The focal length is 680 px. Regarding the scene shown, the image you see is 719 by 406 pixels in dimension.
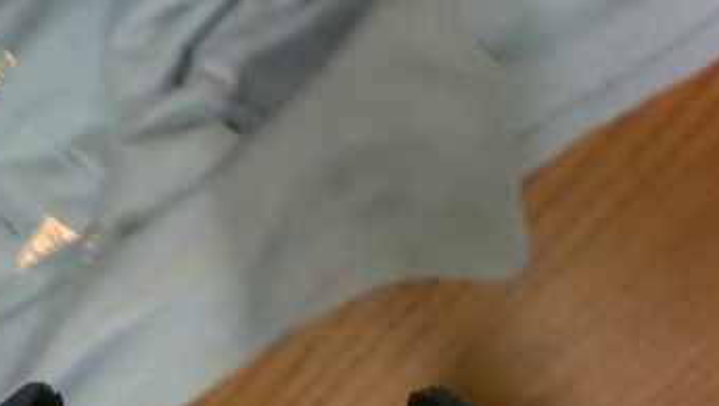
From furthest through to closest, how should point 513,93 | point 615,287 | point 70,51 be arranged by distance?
point 615,287
point 513,93
point 70,51

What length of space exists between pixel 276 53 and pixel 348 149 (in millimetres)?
46

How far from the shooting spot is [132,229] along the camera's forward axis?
261mm

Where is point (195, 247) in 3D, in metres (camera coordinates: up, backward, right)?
(-0.018, -0.266, -0.066)

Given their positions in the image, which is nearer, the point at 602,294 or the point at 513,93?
the point at 513,93

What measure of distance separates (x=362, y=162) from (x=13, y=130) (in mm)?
137

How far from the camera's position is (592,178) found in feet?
0.914

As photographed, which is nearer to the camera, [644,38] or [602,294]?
[644,38]

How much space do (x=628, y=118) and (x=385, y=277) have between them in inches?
4.27

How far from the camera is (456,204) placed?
274 millimetres

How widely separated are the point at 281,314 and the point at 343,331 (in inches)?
1.04

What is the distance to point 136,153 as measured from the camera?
0.254m

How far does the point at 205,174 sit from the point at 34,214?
72 mm

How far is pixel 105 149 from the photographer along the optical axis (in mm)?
252

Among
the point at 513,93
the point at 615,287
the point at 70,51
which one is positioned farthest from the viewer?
the point at 615,287

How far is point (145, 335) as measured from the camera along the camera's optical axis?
10.69 inches

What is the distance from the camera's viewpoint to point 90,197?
0.256 m

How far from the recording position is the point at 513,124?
0.270 metres

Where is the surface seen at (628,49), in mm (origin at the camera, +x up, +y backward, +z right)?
(57, -267, 96)

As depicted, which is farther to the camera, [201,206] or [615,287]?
[615,287]

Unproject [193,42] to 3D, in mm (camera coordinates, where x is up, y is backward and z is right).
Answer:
(60, -248, -63)

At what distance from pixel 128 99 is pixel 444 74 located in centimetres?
12.0

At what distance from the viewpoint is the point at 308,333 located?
11.03 inches
